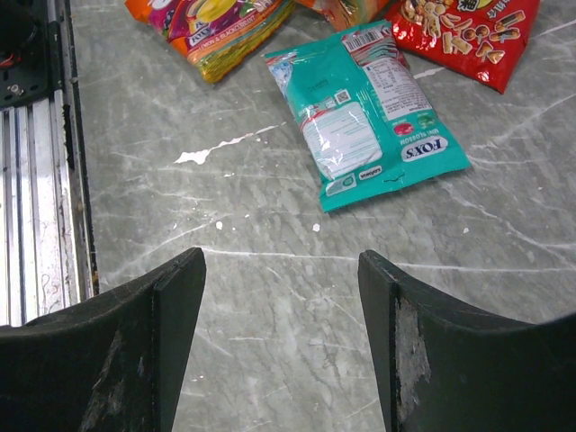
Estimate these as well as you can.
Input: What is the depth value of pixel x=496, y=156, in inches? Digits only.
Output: 12.7
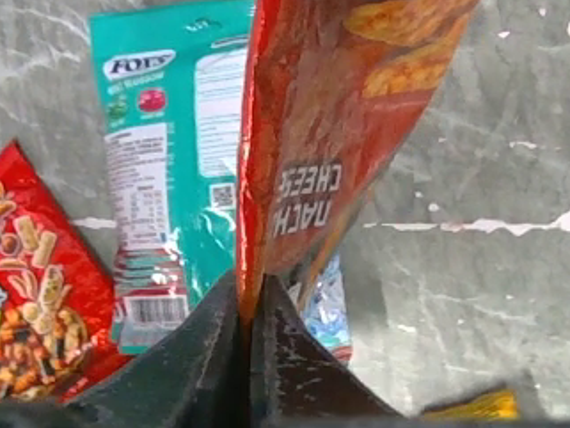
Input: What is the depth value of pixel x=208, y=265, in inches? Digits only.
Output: 12.9
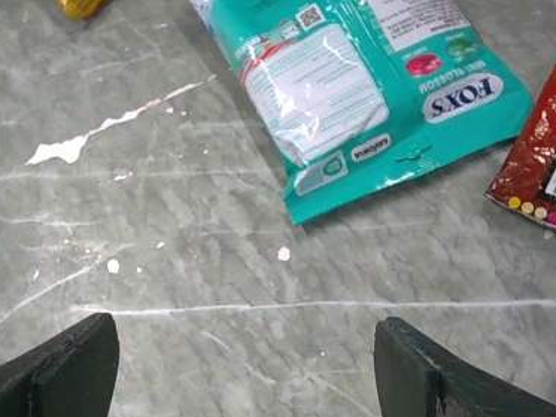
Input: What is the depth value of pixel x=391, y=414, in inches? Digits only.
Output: 5.1
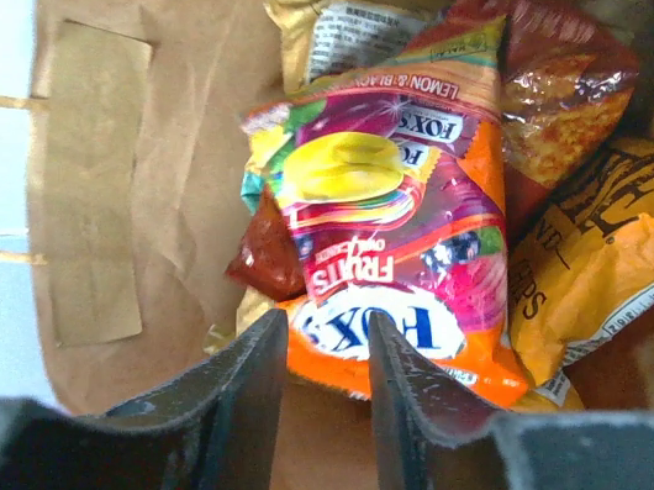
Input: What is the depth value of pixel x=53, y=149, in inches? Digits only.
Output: 9.8
